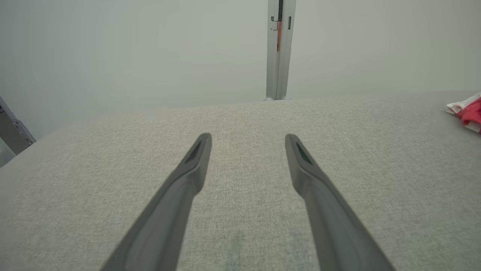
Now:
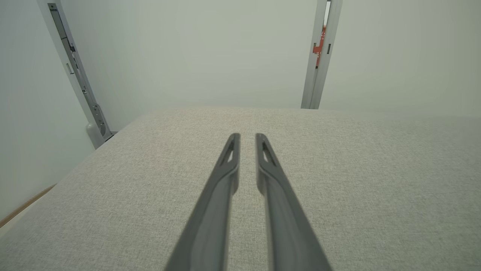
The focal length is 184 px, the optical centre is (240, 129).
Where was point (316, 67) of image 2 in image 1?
[277, 48]
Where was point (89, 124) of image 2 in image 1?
[0, 149]
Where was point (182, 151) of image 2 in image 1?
[58, 202]
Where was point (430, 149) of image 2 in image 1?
[429, 147]
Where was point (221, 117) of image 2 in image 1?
[142, 129]
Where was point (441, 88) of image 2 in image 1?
[415, 60]
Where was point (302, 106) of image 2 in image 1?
[267, 95]
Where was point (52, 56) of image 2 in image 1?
out of view
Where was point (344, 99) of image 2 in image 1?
[313, 82]
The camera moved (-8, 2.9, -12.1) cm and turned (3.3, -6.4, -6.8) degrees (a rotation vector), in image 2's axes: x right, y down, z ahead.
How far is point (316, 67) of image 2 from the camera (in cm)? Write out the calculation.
In image 1: (277, 48)
Lens distortion: small
Without the rotation = (277, 48) rotated by (-3.3, 6.4, 6.8) degrees = (307, 64)
Shift in x = 307 - 316 = -9 px, too small to triangulate
Depth ≈ 71.9 cm
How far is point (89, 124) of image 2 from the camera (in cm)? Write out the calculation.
In image 1: (0, 149)
Lens distortion: too large to triangulate
Depth ≈ 68.1 cm
